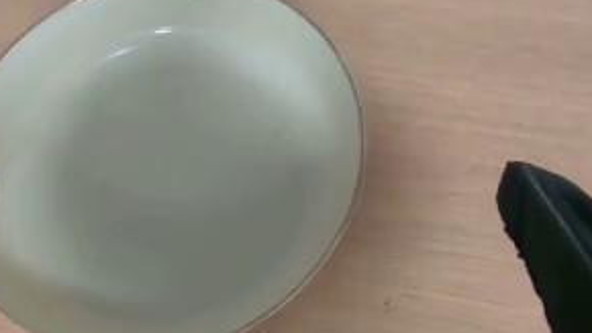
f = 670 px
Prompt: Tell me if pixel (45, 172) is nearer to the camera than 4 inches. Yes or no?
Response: no

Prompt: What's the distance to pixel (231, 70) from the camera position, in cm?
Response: Depth: 26.9 centimeters.

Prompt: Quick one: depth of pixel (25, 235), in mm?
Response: Pixel (25, 235) sits about 237 millimeters away.

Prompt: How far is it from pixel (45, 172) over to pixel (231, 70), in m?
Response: About 0.084 meters apart.

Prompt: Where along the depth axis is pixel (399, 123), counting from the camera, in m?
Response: I'd say 0.255 meters.

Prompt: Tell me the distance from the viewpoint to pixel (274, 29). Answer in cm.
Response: I'd estimate 26.1 centimeters.

